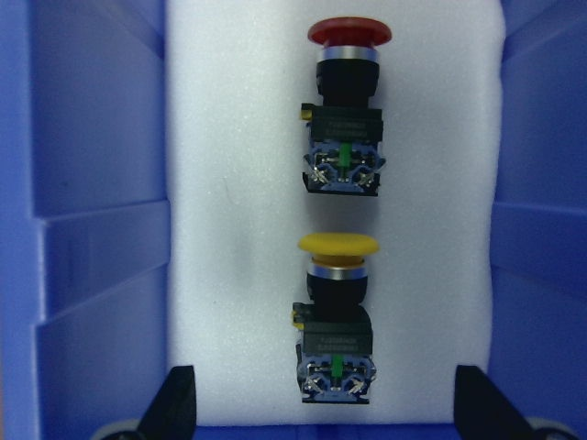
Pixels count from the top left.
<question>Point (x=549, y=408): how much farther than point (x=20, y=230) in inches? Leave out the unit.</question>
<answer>2.3</answer>
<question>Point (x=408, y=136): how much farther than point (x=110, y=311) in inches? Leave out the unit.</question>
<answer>2.3</answer>
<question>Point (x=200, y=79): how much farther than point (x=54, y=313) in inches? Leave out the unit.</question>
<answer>3.6</answer>
